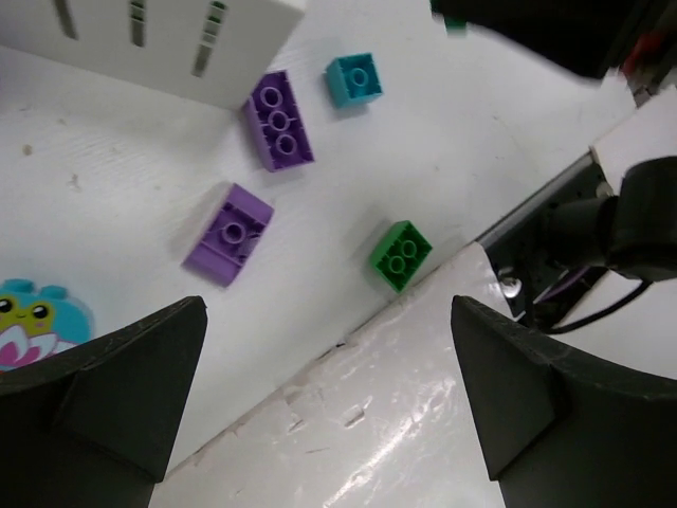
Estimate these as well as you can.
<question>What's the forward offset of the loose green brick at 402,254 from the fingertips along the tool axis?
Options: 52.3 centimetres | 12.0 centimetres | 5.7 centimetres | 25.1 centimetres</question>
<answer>12.0 centimetres</answer>
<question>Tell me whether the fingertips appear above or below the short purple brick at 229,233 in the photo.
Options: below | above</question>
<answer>below</answer>
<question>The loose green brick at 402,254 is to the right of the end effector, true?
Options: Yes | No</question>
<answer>Yes</answer>
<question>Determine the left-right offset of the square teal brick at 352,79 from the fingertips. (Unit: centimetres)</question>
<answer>right by 1.5 centimetres</answer>
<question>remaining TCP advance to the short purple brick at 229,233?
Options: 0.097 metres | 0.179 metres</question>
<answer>0.097 metres</answer>
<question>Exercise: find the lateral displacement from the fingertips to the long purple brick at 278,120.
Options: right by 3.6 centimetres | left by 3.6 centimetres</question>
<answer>left by 3.6 centimetres</answer>
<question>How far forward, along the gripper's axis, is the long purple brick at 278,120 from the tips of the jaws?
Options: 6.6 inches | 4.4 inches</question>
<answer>6.6 inches</answer>
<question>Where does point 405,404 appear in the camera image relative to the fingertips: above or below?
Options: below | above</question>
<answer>below</answer>
